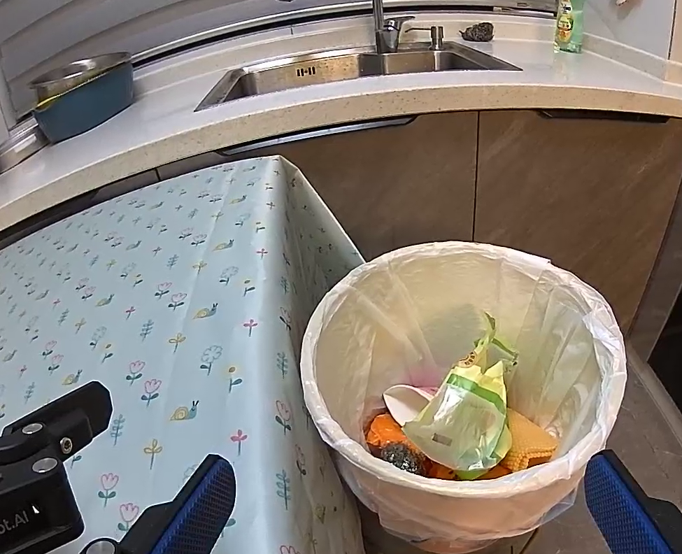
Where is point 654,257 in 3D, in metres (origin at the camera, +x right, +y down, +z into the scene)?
(0.744, -0.073, 0.849)

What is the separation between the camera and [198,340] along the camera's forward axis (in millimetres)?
319

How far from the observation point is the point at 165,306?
1.183 feet

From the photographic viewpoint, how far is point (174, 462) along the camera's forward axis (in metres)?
0.237

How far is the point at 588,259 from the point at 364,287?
2.236 ft

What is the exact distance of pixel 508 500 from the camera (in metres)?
0.239

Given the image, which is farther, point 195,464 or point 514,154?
point 514,154

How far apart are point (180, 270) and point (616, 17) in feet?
3.663

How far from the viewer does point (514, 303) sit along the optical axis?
1.304ft

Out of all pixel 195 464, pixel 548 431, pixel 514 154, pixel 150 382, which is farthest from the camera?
pixel 514 154

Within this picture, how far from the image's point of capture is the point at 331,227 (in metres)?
0.685

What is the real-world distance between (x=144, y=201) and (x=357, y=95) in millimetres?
331

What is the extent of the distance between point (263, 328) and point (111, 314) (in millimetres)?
169

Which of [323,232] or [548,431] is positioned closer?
[548,431]

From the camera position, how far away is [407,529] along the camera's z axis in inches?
11.65

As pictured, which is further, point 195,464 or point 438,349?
point 438,349

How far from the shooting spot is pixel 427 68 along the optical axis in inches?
38.10

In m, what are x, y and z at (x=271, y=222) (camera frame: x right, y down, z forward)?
(-0.073, -0.058, 0.447)

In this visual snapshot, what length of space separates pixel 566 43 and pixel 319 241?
0.822m

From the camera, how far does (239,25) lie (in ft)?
3.310

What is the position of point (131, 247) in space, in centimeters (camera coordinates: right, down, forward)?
(-24.5, -4.1, 46.7)

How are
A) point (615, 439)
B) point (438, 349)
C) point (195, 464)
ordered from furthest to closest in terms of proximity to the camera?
point (615, 439), point (438, 349), point (195, 464)

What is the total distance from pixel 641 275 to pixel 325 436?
3.196ft
